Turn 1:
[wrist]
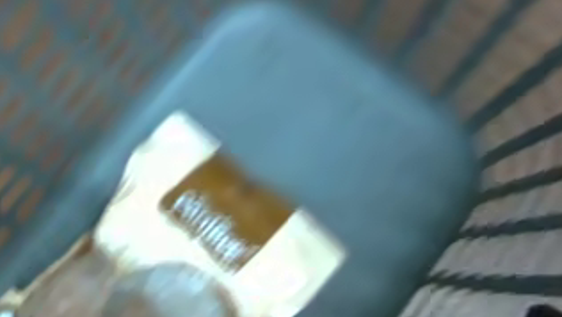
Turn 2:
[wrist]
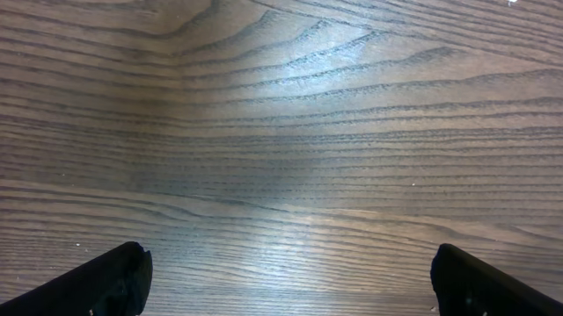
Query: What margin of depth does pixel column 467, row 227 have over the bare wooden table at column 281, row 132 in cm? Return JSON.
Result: {"value_cm": 4.0}
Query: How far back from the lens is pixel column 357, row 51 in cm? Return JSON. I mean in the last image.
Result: {"value_cm": 17.6}
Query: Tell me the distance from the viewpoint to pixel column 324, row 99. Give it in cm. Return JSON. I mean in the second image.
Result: {"value_cm": 18.2}
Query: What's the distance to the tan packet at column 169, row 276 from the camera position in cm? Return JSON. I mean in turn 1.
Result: {"value_cm": 38.0}
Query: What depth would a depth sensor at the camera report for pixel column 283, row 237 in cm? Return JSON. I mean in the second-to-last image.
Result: {"value_cm": 40.1}
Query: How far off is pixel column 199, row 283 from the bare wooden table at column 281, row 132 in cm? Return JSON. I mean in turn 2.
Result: {"value_cm": 12.9}
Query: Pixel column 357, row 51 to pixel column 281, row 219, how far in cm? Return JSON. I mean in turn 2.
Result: {"value_cm": 12.3}
